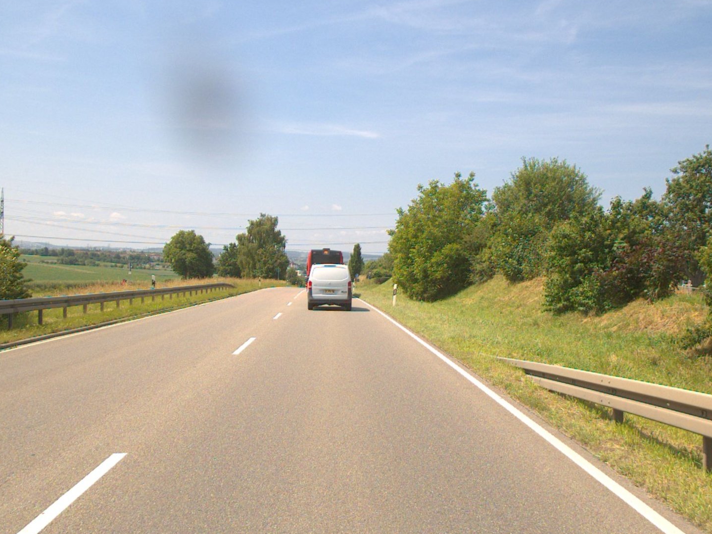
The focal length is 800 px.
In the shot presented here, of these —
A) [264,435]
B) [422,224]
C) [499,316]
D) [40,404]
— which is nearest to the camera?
[264,435]

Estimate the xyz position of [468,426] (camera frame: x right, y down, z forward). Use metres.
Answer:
(1.14, 1.54, 8.07)

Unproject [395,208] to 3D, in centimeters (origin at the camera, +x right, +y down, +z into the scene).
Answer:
(263, -369, 5276)

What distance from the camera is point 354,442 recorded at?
7191 mm

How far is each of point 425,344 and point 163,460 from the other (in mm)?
11368

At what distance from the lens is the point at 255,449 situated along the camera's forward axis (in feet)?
22.5

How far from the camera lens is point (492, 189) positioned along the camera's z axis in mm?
52758

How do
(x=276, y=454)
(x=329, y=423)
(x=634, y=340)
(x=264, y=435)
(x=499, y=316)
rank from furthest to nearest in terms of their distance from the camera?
(x=499, y=316) > (x=634, y=340) > (x=329, y=423) > (x=264, y=435) > (x=276, y=454)

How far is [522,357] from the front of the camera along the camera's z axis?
14.0 metres

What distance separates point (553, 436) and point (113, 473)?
158 inches

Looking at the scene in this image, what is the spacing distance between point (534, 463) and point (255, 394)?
4422 mm

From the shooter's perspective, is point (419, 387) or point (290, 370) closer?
point (419, 387)

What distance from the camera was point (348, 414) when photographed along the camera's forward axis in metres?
8.66

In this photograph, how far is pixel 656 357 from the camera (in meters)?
14.8

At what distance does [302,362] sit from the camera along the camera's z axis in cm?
1355

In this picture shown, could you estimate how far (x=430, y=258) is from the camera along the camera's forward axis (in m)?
49.6

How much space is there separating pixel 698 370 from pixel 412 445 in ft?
26.5

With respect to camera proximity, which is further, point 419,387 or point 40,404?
point 419,387

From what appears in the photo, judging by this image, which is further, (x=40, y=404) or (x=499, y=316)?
(x=499, y=316)

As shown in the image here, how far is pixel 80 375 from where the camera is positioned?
11.5 metres

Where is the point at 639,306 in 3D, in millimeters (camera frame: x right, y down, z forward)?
(7279, 955, 20587)

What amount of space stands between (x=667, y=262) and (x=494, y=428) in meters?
14.7

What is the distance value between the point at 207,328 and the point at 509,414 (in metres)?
13.7
